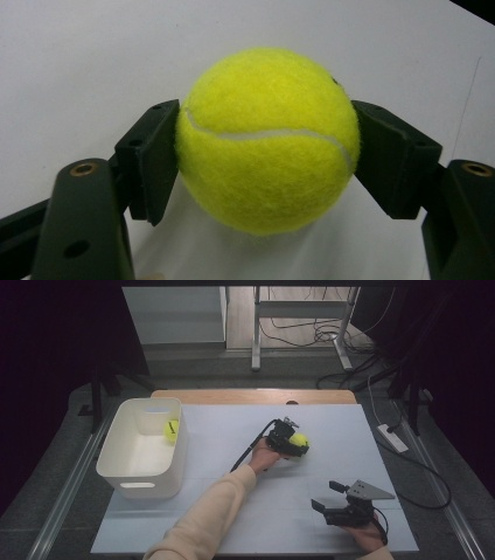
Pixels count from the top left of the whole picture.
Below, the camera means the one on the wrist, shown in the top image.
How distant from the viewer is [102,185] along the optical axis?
66 mm

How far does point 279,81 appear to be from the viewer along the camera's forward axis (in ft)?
0.258

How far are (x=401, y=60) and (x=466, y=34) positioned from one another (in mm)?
92

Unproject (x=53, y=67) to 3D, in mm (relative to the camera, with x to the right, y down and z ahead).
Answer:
(-101, -38, 130)

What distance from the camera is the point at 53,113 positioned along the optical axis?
12.0 centimetres

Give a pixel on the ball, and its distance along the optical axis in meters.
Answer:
(269,140), 0.074 meters

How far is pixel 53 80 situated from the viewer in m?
0.127

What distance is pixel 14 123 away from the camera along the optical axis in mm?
114

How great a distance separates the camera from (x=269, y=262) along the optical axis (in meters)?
0.111

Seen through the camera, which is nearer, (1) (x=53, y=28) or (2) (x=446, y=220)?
(2) (x=446, y=220)

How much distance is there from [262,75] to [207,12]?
117 mm

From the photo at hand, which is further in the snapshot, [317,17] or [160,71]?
[317,17]

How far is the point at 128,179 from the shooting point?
75 mm

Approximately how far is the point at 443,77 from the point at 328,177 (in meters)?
0.178

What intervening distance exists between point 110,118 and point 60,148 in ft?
0.080

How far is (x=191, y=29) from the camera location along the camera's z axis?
162 millimetres

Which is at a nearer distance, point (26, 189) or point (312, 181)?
point (312, 181)

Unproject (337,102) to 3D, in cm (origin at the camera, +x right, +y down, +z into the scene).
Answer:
(2.9, -1.2, 8.3)
